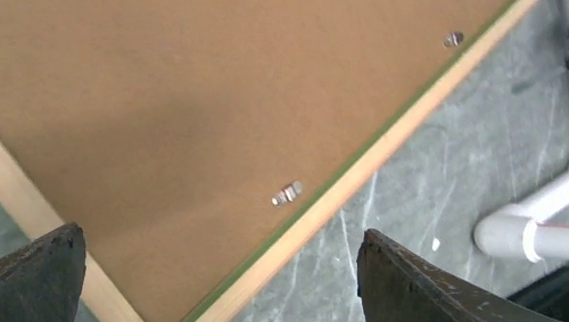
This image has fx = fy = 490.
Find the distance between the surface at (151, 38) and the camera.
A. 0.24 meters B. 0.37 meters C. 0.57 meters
A
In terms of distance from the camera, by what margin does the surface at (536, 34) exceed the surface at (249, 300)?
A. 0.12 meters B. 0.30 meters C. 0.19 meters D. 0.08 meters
C
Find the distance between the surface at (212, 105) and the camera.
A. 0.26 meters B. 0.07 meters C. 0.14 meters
A
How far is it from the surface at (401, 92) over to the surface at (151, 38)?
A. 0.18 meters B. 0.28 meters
A
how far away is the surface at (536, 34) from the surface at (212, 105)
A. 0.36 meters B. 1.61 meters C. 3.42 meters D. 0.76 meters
A
